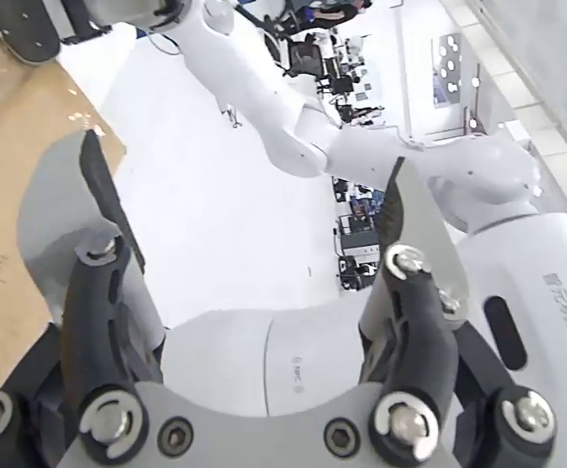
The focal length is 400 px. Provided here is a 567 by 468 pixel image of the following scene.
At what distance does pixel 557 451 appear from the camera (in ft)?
1.16

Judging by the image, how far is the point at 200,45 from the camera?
1.339 feet

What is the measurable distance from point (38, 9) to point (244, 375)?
424mm

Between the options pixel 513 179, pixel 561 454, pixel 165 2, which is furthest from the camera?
pixel 513 179

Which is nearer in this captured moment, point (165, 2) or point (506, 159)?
point (165, 2)

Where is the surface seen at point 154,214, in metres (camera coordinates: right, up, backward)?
(-0.653, 0.096, -1.983)

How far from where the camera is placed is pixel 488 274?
0.43 meters

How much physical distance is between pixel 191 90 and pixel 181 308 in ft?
4.93

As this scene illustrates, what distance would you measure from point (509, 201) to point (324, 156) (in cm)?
25.8

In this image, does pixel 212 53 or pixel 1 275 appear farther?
pixel 212 53

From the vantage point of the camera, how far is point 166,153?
2193 millimetres

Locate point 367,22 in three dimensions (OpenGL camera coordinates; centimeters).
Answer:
(161.7, 394.5, -695.7)

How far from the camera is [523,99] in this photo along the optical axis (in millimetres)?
6496

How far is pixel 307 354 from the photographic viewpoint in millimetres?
490

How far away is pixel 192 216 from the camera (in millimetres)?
2396

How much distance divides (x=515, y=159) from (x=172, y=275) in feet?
5.99

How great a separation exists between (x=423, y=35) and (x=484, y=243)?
7.72m

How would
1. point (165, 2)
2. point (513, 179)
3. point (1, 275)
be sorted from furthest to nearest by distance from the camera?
point (513, 179), point (165, 2), point (1, 275)

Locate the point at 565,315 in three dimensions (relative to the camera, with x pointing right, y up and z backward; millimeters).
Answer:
(252, -72, -372)

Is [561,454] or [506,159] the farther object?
[506,159]

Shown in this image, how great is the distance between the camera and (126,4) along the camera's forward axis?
0.826ft

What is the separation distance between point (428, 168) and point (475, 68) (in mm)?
7720

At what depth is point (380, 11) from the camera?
686.9cm
